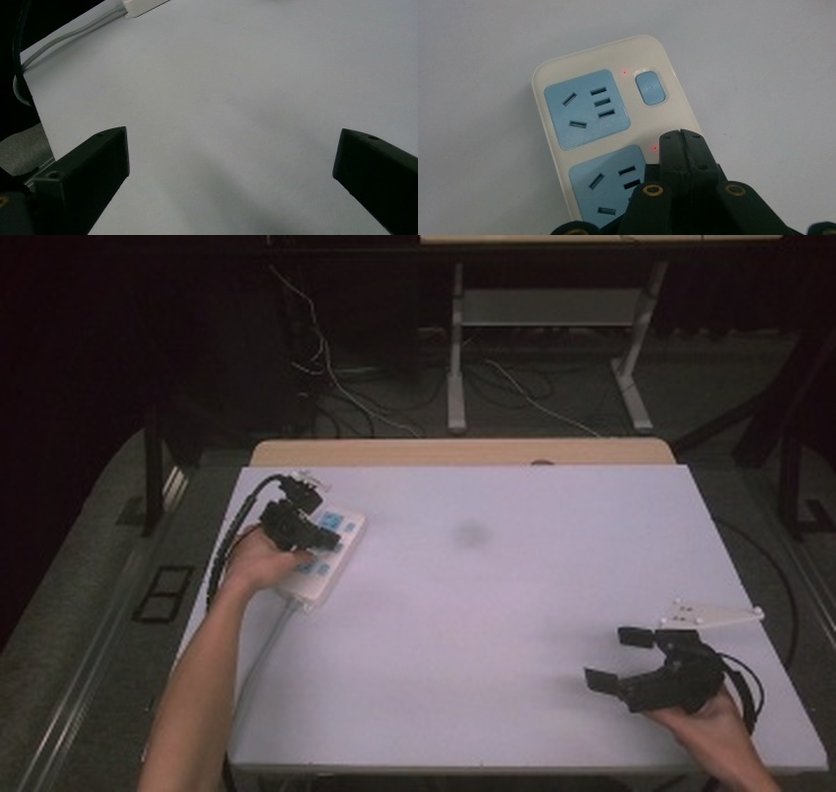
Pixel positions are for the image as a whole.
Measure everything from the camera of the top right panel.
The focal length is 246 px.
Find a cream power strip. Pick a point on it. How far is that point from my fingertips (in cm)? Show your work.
Where the fingertips would meet: at (677, 151), depth ≈ 11.4 cm
Cream power strip: at (587, 101), depth ≈ 11.8 cm
Ahead = object depth - fingertip depth = 11.8 - 11.4 = 0.4 cm
Right of the fingertips ≈ -4.3 cm
Down from the fingertips ≈ -2.4 cm
Total distance = sqrt(ahead^2 + right^2 + down^2) = sqrt(0.4^2 + (-4.3)^2 + (-2.4)^2) = 4.9 cm
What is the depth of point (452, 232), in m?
0.125
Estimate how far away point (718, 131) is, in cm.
15.2
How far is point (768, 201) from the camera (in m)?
0.145
